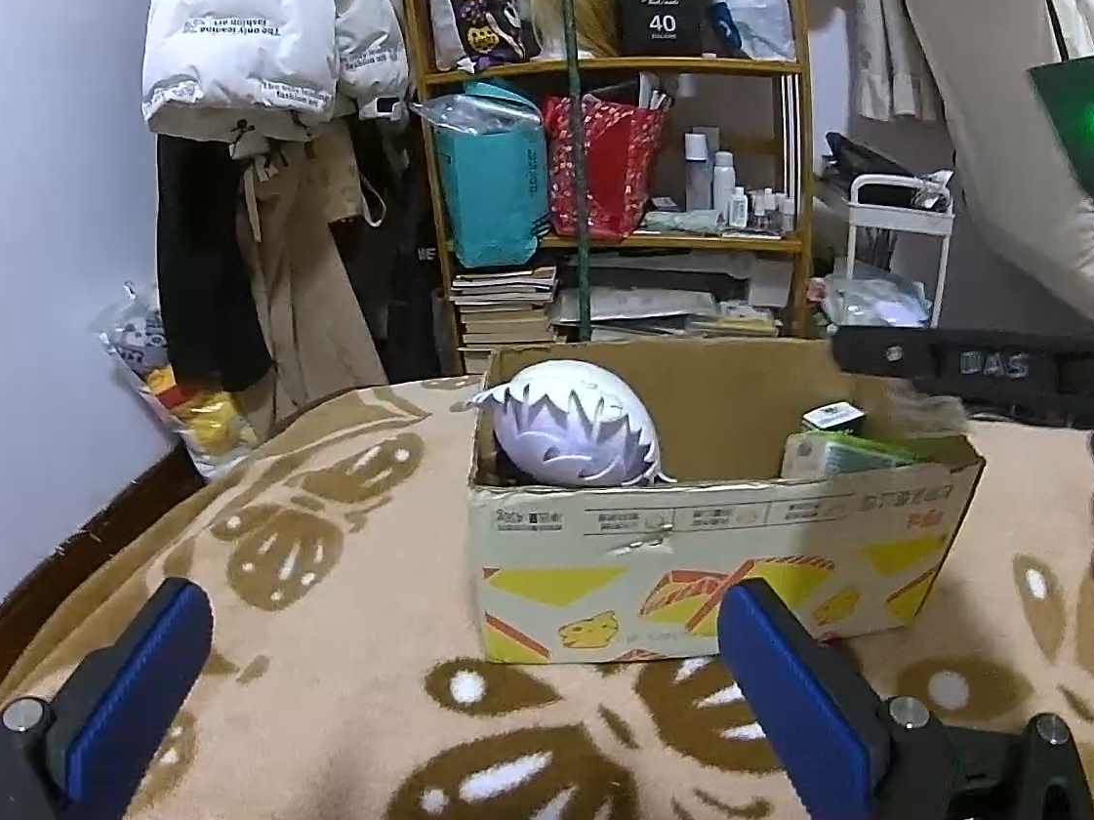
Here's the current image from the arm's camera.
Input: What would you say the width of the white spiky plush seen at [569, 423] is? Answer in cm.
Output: 5.9 centimeters
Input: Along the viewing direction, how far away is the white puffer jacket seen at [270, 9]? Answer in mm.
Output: 657 millimeters
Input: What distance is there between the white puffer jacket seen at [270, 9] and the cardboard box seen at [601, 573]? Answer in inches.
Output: 31.9 inches
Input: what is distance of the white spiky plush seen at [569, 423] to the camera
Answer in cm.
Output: 20.6 centimeters
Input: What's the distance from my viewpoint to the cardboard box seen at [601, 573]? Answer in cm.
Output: 24.1 centimeters
